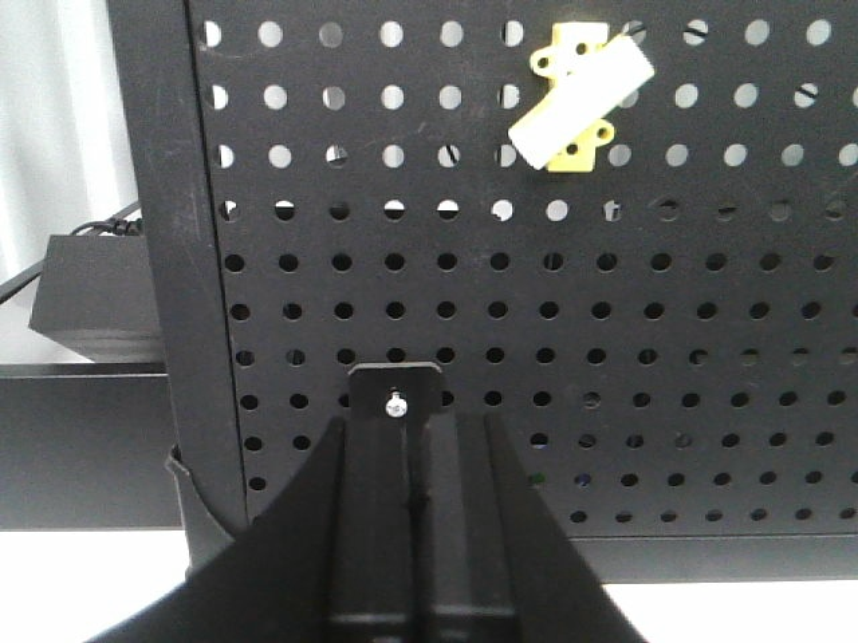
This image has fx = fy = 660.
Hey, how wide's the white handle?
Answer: Just about 1.4 cm.
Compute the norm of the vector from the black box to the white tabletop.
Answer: Just about 26.6 cm.
